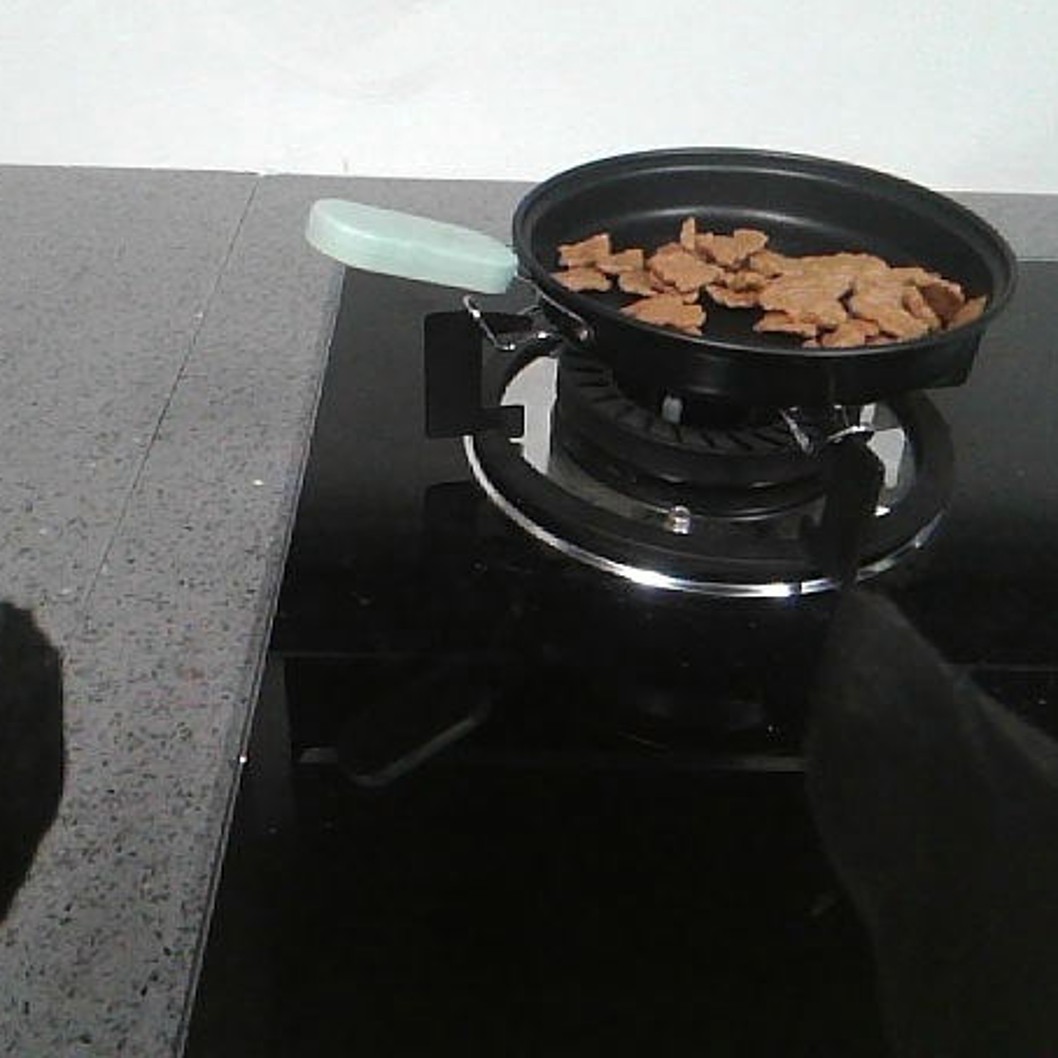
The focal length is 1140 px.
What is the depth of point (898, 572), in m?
0.379
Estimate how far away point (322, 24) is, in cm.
61.4
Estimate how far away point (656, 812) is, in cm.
29.8
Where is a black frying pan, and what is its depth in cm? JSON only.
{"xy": [812, 206], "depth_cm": 45.2}
